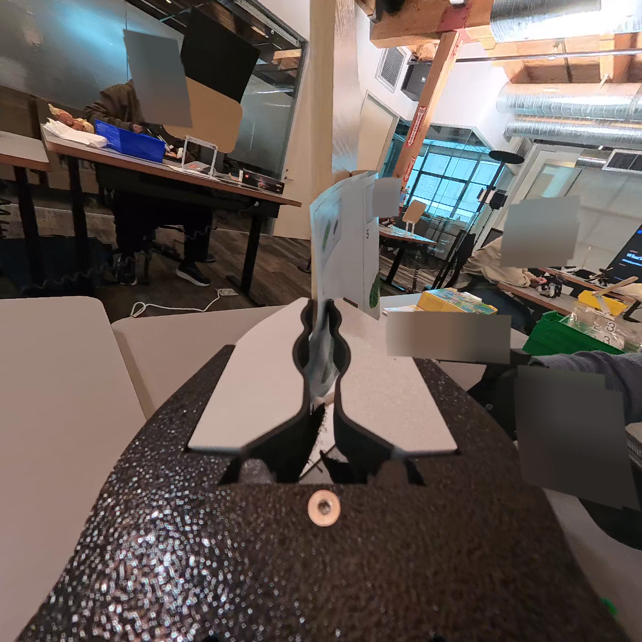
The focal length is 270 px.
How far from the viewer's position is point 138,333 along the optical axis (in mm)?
408

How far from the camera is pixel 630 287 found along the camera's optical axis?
227.5 cm

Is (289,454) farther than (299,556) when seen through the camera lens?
Yes

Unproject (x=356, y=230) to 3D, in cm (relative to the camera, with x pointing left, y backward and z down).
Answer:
(-2.1, -15.9, -5.3)

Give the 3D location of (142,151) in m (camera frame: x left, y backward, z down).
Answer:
(0.884, -1.332, -0.839)

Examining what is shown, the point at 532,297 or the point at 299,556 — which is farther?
the point at 532,297

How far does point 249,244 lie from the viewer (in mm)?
2138

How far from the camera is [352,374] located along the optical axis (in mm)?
84

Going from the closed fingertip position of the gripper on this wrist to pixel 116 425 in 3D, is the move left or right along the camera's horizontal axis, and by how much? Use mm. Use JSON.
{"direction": "left", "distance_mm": 173}

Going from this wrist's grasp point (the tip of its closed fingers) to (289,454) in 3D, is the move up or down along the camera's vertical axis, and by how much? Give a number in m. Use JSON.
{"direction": "down", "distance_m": 0.046}

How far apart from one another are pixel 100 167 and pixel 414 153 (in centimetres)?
372.2

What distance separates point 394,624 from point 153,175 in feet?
5.492

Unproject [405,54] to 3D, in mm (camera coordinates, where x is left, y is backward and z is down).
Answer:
(-1336, -4261, -4219)

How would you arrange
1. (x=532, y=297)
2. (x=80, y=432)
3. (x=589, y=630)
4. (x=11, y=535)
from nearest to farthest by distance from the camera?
1. (x=589, y=630)
2. (x=11, y=535)
3. (x=80, y=432)
4. (x=532, y=297)

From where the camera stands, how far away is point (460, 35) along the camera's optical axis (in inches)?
122.48

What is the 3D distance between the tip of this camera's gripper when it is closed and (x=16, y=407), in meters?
0.270

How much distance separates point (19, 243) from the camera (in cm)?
137.0

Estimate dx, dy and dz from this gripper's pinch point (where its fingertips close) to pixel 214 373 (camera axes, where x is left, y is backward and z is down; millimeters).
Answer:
(33, 60, 26)

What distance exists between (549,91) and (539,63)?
688 millimetres

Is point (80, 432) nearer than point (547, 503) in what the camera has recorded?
No

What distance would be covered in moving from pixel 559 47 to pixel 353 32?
5.766 metres

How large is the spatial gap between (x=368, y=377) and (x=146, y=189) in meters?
1.570

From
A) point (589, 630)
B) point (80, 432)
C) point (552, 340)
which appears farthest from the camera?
point (552, 340)

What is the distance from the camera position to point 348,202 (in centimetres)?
14.1

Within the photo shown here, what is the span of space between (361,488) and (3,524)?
23.8 centimetres

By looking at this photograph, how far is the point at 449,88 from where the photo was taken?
4.290 meters

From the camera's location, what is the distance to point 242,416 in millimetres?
71
